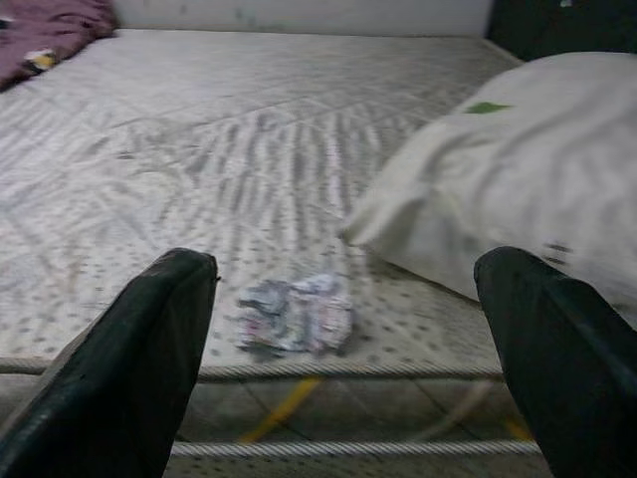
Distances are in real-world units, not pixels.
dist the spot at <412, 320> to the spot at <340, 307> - 7 centimetres
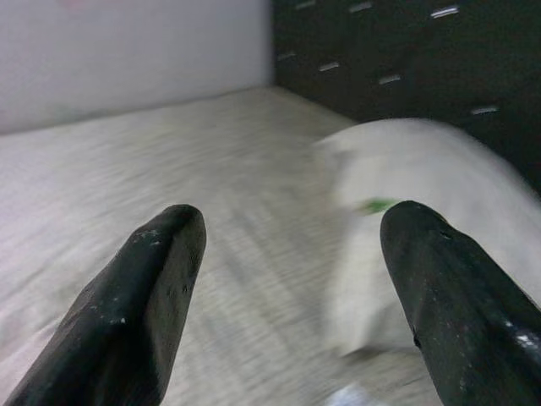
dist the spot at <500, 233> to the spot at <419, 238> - 46 centimetres
